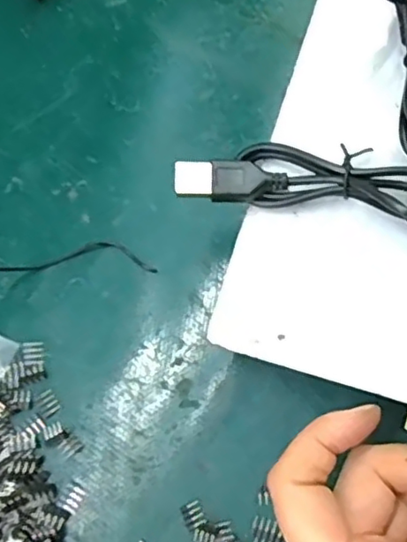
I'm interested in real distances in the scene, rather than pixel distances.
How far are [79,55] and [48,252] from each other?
0.096 metres

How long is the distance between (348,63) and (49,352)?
16.8cm

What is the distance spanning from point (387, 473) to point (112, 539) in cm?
11.1

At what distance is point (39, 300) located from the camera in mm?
270

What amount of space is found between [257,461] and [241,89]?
162 mm

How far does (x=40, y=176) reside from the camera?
28.6 cm

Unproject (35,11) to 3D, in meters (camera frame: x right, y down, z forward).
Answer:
(-0.077, -0.123, 0.309)

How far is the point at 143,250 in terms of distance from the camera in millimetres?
269

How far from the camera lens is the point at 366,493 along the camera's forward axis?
0.637 feet

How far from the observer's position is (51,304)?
269 mm

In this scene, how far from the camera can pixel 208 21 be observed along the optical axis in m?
0.290

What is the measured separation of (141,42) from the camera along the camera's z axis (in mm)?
293

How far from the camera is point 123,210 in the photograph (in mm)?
275

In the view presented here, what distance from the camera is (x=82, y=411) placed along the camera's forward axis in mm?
256

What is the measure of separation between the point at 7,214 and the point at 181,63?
4.03 inches

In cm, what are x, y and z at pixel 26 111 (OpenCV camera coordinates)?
(-7.8, -7.2, 29.6)

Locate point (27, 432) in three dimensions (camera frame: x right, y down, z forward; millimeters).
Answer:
(-67, 64, 255)
